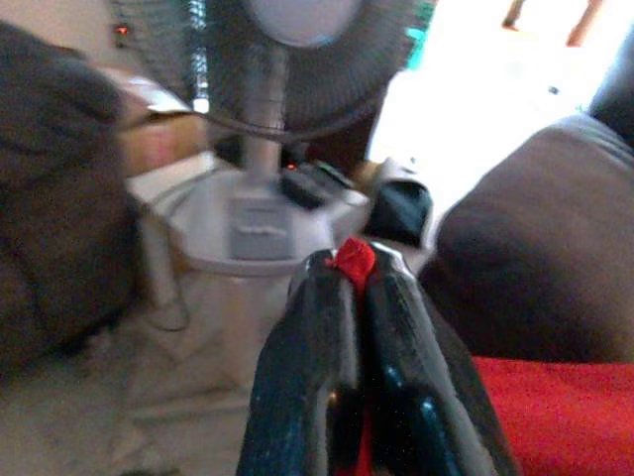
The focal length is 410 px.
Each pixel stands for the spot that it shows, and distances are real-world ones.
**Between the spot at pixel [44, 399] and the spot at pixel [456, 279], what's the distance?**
approximately 82.9 centimetres

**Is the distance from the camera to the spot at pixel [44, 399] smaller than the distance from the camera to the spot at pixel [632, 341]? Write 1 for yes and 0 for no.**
0

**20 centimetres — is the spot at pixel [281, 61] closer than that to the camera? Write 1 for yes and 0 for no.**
0

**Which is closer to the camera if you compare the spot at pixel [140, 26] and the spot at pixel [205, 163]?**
the spot at pixel [140, 26]

